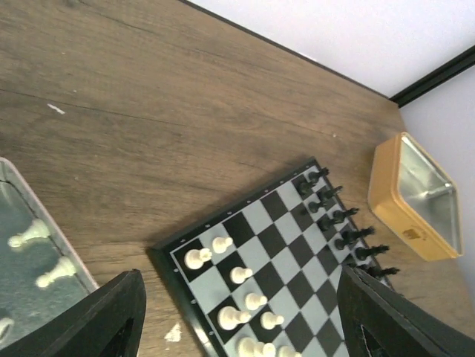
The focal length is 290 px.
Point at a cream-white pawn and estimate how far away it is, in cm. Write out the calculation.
Position in the image: (197, 256)
Edge pixels: (197, 249), (199, 268)
Apparent size = √((199 - 197)² + (268 - 249)²) = 19 px
Physical size ≈ 1.7 cm
Distance from the camera = focal length × physical size / apparent size = 290 × 1.7 / 19 = 25.9 cm
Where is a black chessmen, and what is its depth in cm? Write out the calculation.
Position in the image: (361, 253)
Edge pixels: (355, 254), (386, 251)
Apparent size = √((386 - 355)² + (254 - 251)²) = 31 px
Physical size ≈ 4.2 cm
Distance from the camera = focal length × physical size / apparent size = 290 × 4.2 / 31 = 39.3 cm
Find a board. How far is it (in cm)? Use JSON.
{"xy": [294, 259], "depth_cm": 34.1}
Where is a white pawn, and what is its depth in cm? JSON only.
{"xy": [38, 230], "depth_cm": 21.5}
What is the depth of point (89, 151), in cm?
27.6
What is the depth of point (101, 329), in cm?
6.7
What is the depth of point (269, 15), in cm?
51.5
